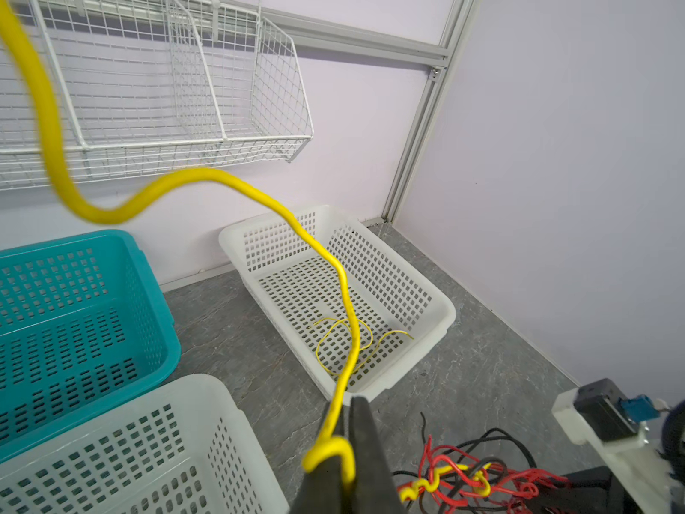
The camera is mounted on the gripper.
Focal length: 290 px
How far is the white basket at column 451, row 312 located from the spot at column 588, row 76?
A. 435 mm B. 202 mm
A. 435 mm
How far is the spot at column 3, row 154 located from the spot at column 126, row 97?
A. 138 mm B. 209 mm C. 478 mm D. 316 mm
B. 209 mm
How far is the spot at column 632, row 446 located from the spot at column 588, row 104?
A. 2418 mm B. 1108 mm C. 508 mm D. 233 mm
C. 508 mm
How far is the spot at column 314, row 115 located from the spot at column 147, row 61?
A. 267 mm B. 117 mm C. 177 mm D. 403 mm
A. 267 mm
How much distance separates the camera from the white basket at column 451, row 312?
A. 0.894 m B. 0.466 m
B. 0.466 m
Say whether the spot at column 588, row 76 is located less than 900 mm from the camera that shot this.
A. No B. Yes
B. Yes
